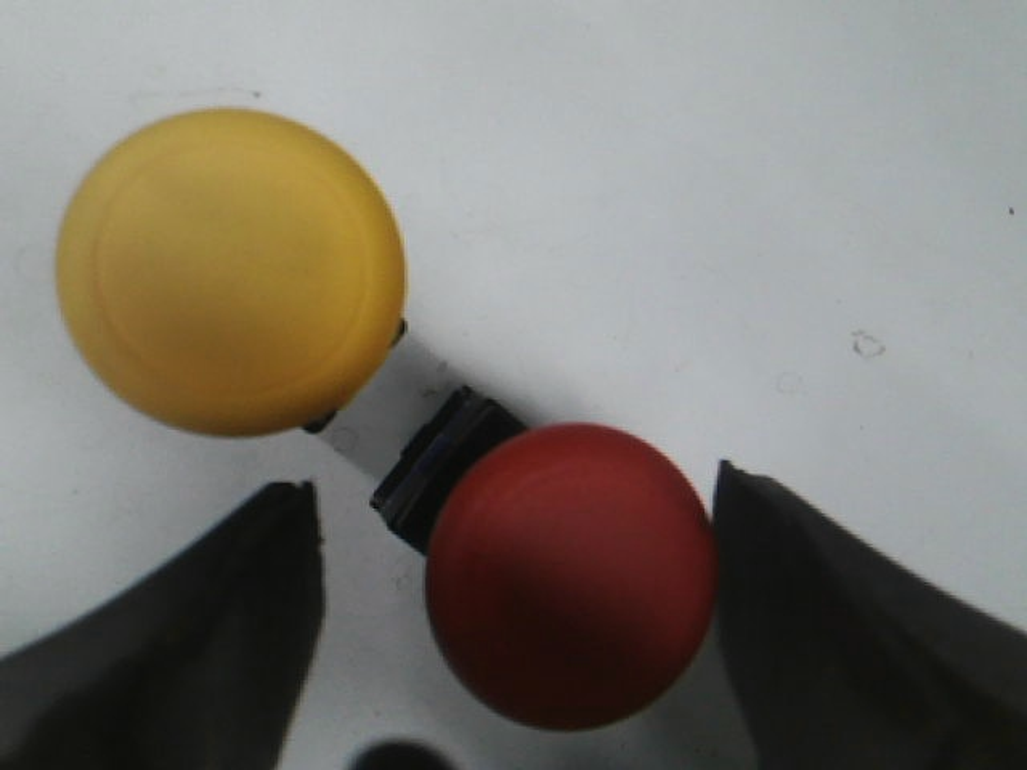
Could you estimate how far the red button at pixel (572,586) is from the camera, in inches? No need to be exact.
Roughly 4 inches.

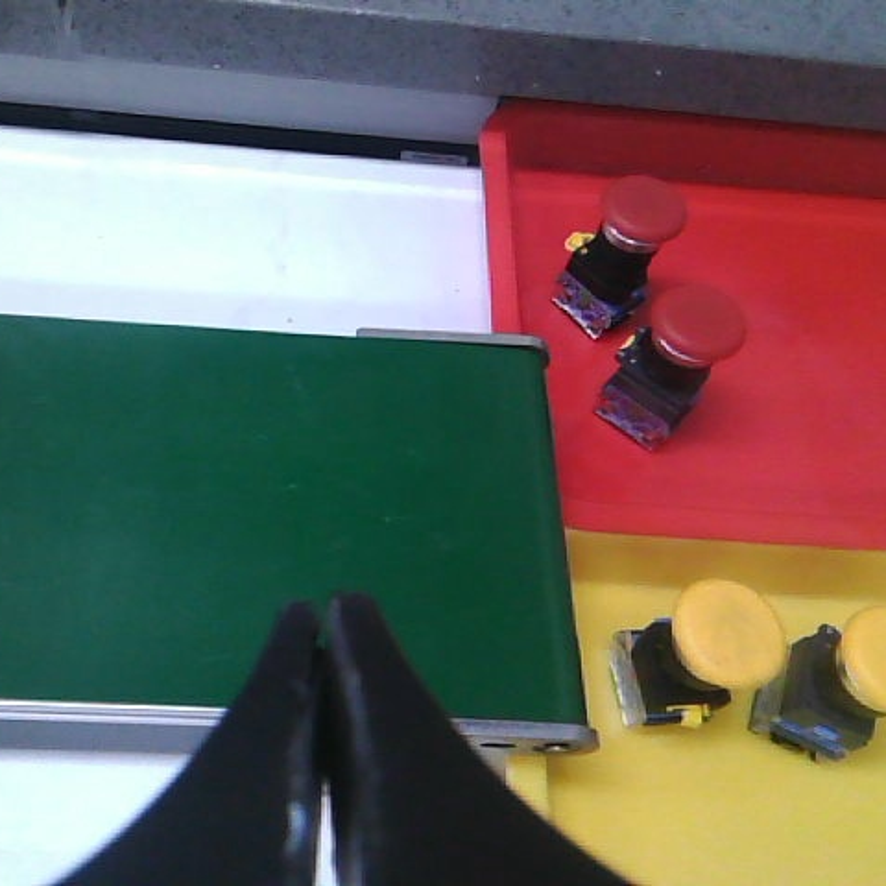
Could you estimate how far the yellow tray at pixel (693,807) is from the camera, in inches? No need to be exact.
Roughly 14 inches.

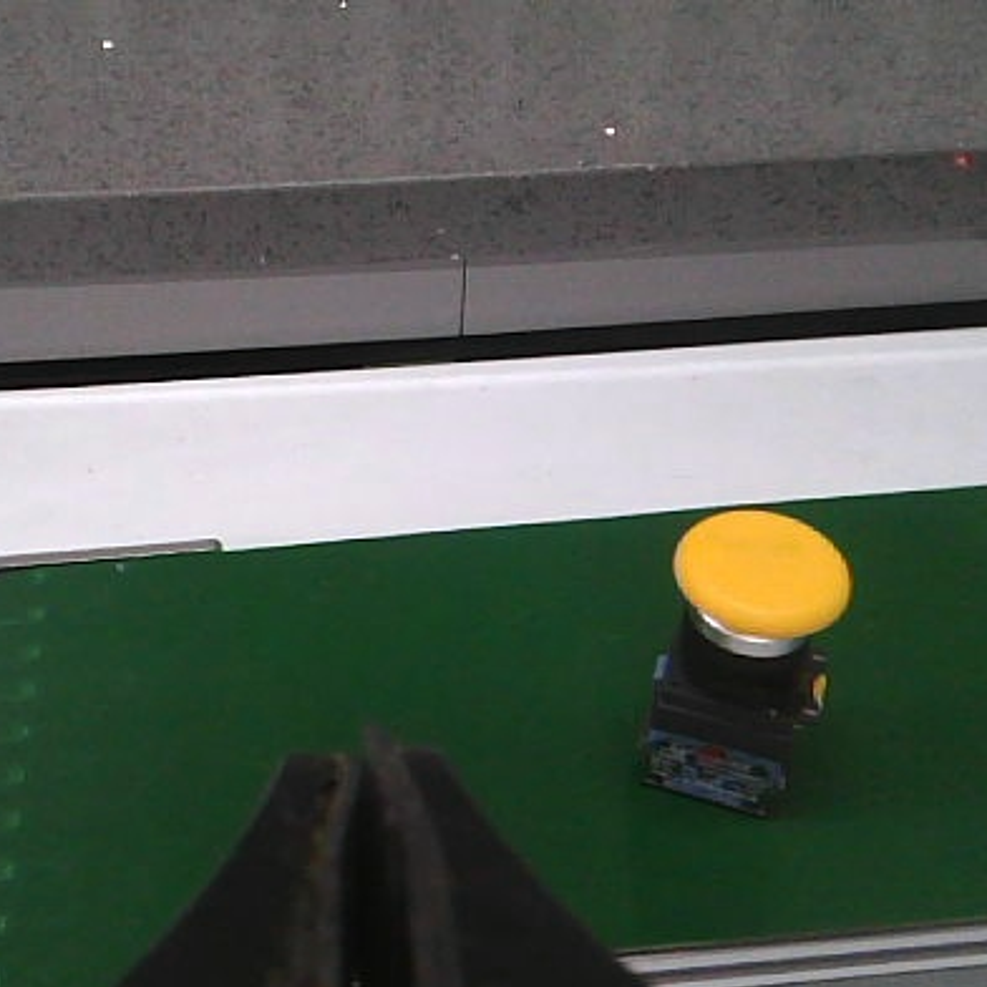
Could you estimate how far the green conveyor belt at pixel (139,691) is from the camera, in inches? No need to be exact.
Roughly 14 inches.

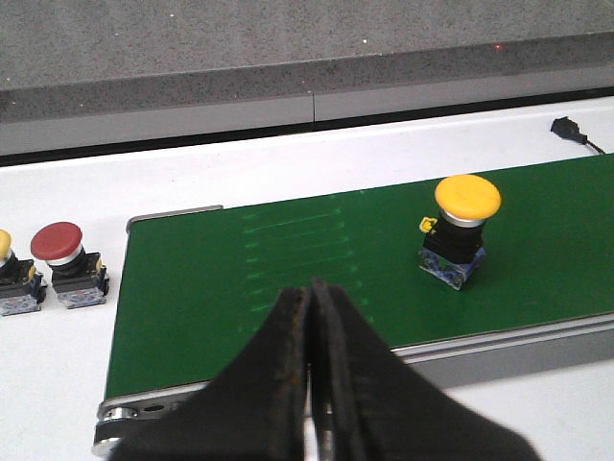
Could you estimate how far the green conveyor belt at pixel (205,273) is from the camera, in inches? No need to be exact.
Roughly 14 inches.

